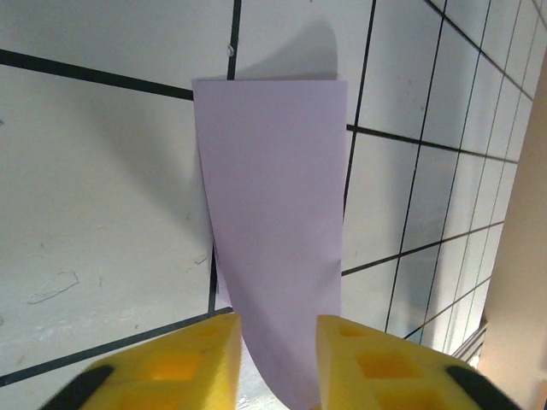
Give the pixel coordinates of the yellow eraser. I can't see the yellow eraser here.
